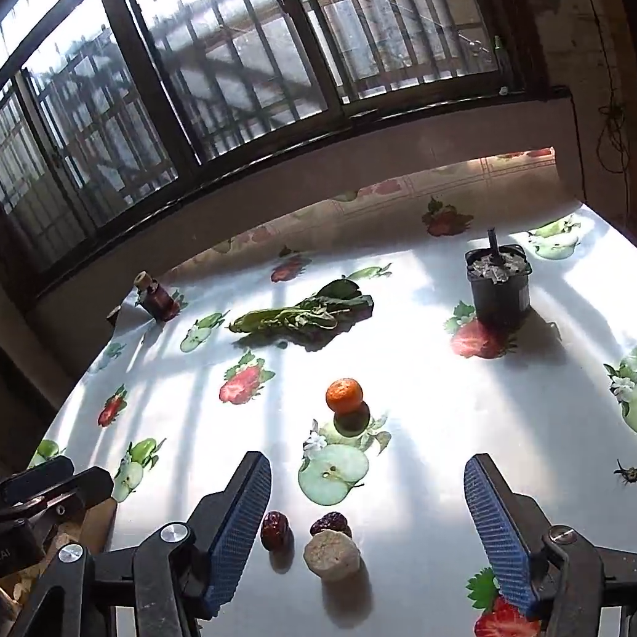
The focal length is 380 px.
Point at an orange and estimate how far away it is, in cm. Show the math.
Position in the image: (345, 396)
Endpoints: (325, 396), (362, 396)
Size in the image = 362 - 325 = 37 px
Real size ≈ 3.2 cm
Distance from the camera = focal length · real size / size in the image = 380 · 3.2 / 37 = 32.9 cm
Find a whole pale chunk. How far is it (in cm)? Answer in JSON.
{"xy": [332, 554], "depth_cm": 20.9}
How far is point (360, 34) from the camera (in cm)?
88.2
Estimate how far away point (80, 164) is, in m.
1.151
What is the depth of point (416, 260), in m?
0.487
